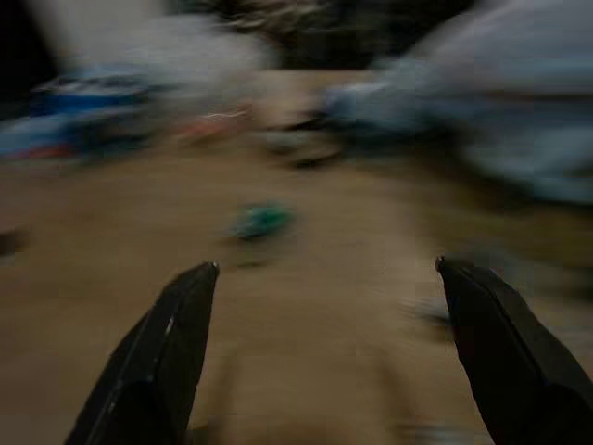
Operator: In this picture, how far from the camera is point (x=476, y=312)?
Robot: ~84 millimeters
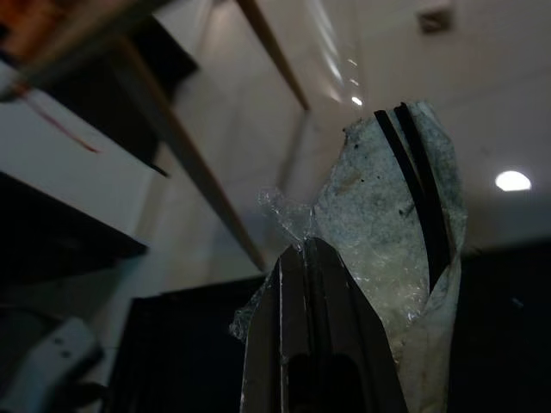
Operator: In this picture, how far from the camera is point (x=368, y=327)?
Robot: ~75 millimeters
